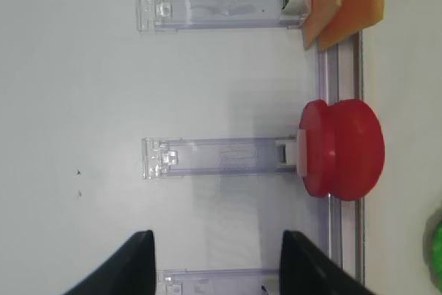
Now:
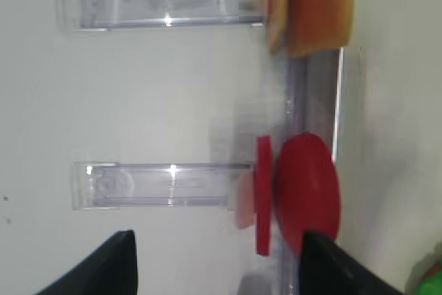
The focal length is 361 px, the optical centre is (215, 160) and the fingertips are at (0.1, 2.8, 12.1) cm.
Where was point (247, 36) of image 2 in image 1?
[285, 36]
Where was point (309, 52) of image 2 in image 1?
[343, 39]
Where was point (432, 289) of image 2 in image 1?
out of view
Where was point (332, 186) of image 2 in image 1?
[378, 136]
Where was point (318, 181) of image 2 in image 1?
[368, 130]
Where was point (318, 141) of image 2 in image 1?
[362, 103]
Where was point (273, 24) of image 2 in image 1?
[315, 21]
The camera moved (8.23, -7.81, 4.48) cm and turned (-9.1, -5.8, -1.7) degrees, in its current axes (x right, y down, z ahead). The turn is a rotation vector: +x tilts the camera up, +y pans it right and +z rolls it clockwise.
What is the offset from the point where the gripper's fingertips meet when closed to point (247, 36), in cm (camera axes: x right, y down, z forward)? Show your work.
Same point in image 1: (285, 36)
Lens distortion: small
Corrected for the turn = (285, 36) rotated by (9.1, 5.8, 1.7) degrees = (335, -34)
Parallax in x = 335 - 247 = 88 px
Pixels from centre = 335 - 215 = 120 px
Depth = (focal length · move right - pixels from centre · move ahead) / parallax = (361 · 8.23 - 120 · 4.48) / 88 = (2971.03 - 537.6) / 88 = 2433.43 / 88 = 27.7 cm
Right of the camera = (x - centre x) · depth / focal length = (247 - 215) · 27.7 / 361 = 2.5 cm
Down from the camera = (y - centre y) · depth / focal length = (36 - 160) · 27.7 / 361 = -9.5 cm
Offset = (right, down, depth) - fingertips = (2.5, -9.5, 27.7) - (0.1, 2.8, 12.1) = (2.4, -12.3, 15.6) cm
Is that point where the fingertips would close? no
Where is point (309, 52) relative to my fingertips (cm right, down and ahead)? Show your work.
Same point in image 1: (343, 39)
Lens distortion: small
Corrected for the turn = (343, 39) rotated by (9.1, 5.8, 1.7) degrees = (402, -31)
Parallax in x = 402 - 309 = 93 px
Pixels from centre = 402 - 215 = 187 px
Depth = (focal length · move right - pixels from centre · move ahead) / parallax = (361 · 8.23 - 187 · 4.48) / 93 = (2971.03 - 837.76) / 93 = 2133.27 / 93 = 22.9 cm
Right of the camera = (x - centre x) · depth / focal length = (309 - 215) · 22.9 / 361 = 6.0 cm
Down from the camera = (y - centre y) · depth / focal length = (52 - 160) · 22.9 / 361 = -6.9 cm
Offset = (right, down, depth) - fingertips = (6.0, -6.9, 22.9) - (0.1, 2.8, 12.1) = (5.9, -9.7, 10.8) cm
Is that point where the fingertips would close? no
